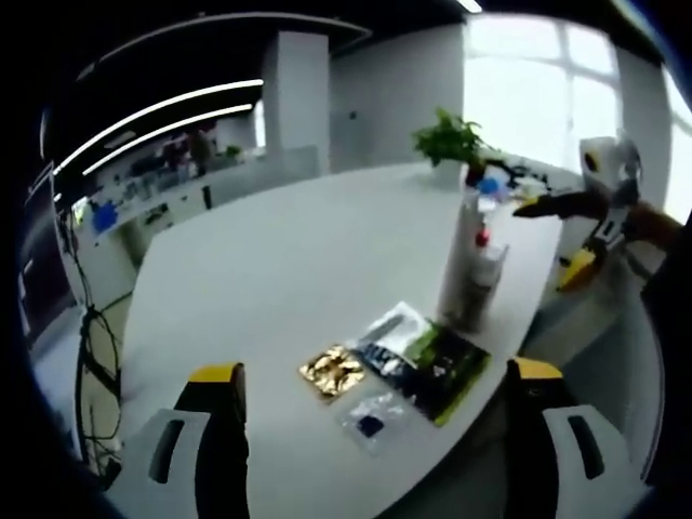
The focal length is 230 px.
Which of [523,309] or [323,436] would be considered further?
[523,309]

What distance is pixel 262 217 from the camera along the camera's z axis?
69.8cm

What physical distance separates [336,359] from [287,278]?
8.14 inches

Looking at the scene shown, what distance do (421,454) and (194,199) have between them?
233.5 cm

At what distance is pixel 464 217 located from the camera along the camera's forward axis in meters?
0.207

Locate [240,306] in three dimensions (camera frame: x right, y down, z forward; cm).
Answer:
(-21.8, 6.9, 34.7)

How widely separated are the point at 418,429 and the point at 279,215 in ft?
2.300

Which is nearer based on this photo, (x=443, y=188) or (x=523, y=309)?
(x=523, y=309)

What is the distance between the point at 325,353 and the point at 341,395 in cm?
6.4

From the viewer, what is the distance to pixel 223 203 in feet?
3.336

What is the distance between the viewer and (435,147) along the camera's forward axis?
916 millimetres

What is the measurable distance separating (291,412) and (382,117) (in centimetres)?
305.2

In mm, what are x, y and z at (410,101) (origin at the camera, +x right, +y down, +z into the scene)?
(492, -1913, 2126)

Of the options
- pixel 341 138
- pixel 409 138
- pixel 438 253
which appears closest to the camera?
pixel 438 253

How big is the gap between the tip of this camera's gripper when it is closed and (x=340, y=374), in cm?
15.0

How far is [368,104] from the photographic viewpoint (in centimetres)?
246.5

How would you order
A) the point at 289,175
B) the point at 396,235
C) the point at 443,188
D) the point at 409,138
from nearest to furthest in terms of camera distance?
the point at 396,235, the point at 443,188, the point at 289,175, the point at 409,138

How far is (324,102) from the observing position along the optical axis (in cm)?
225.8

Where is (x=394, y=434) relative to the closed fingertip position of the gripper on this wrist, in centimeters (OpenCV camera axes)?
(2.9, 11.8, 6.1)

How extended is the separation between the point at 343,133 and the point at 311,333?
3340 millimetres

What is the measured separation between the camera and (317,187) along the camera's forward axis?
99.4 cm

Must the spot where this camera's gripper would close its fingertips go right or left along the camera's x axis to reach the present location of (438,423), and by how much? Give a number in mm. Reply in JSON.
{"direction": "right", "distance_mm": 76}

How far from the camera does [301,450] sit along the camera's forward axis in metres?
0.168

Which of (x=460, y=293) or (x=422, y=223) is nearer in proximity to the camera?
(x=460, y=293)

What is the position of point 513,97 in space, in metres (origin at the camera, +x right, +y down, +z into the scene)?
(1.382, -1.603, 1.403)

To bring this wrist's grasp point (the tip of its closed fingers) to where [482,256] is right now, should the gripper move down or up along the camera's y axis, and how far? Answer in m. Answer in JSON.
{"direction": "up", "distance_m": 0.061}

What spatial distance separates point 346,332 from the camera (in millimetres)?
305
